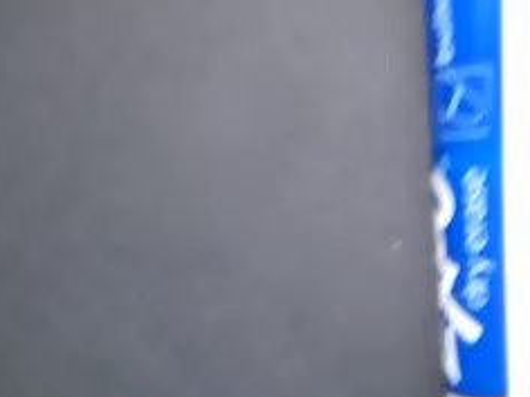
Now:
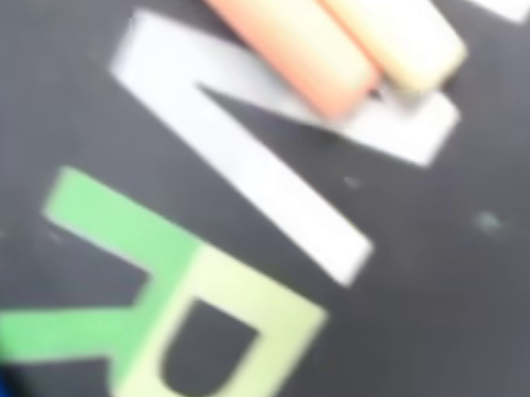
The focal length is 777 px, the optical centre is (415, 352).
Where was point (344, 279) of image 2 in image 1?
out of view
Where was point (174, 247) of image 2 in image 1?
out of view
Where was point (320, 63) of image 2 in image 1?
out of view
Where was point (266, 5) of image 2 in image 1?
out of view
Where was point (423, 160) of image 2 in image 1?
out of view
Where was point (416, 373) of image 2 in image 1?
out of view
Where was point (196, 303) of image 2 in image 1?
out of view
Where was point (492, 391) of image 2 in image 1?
out of view
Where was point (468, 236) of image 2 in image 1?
out of view
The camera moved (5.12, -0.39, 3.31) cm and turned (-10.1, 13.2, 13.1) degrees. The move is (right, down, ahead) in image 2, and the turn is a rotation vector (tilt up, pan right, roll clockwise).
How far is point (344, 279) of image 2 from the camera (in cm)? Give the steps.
In image 1: out of view, so can't triangulate
Depth ≈ 11.5 cm
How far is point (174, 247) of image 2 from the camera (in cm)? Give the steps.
In image 1: out of view, so can't triangulate
Depth ≈ 10.9 cm
